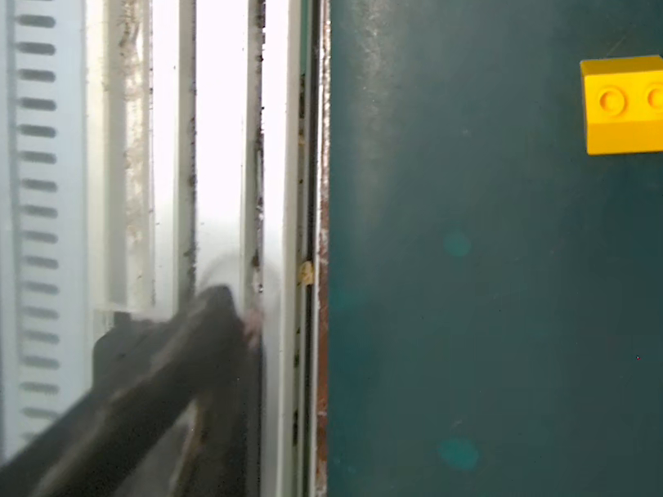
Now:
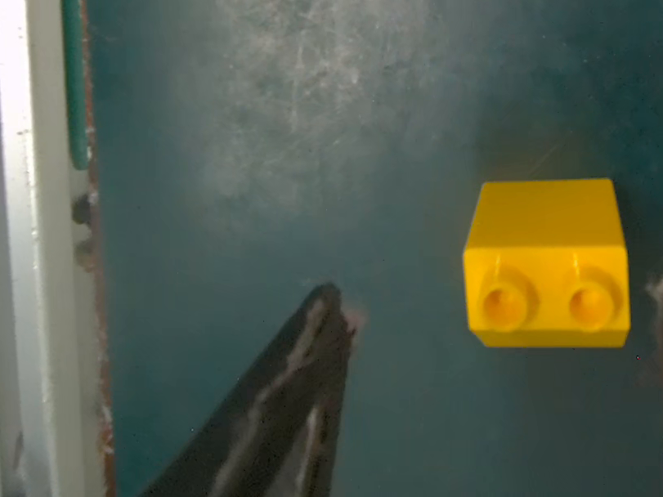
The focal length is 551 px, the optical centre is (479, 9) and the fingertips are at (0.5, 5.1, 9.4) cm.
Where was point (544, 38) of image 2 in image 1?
out of view
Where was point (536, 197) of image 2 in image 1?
[616, 66]
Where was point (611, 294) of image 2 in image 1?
out of view
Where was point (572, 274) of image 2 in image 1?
[648, 84]
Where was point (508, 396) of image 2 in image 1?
[597, 194]
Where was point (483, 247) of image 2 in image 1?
[596, 74]
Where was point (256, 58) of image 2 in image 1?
out of view
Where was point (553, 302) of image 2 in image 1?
[637, 100]
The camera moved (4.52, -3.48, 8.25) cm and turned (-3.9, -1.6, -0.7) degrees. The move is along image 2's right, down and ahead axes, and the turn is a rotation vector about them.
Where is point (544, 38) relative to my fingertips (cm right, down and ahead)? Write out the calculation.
Same point in image 1: out of view, so can't triangulate
Estimated depth ~ 13.0 cm
Right of the camera = (x - centre x) * depth / focal length = (544 - 479) * 13.0 / 551 = 1.5 cm
Down from the camera = (y - centre y) * depth / focal length = (38 - 9) * 13.0 / 551 = 0.7 cm
Offset = (right, down, depth) - fingertips = (1.5, 0.7, 13.0) - (0.5, 5.1, 9.4) = (1.0, -4.4, 3.6) cm
Is that point where the fingertips would close? no
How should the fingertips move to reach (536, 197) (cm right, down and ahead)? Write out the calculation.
Same point in image 1: (616, 66)
Lens distortion: small
Without the rotation = (616, 66) rotated by (3.9, 1.6, 0.7) degrees = (631, 30)
Parallax in y = 30 - 197 = -167 px
Pixels from centre = 30 - 9 = 21 px
Depth = (focal length * move down - pixels from centre * move ahead) / parallax = (551 * (-3.48) - 21 * 8.25) / (-167) = (-1917.48 - 173.25) / (-167) = -2090.73 / (-167) = 12.5 cm
Right of the camera ~ 1.3 cm
Down from the camera ~ 4.0 cm
Offset = (right, down, depth) - fingertips = (1.3, 4.0, 12.5) - (0.5, 5.1, 9.4) = (0.8, -1.1, 3.1) cm
Is that point where the fingertips would close? no
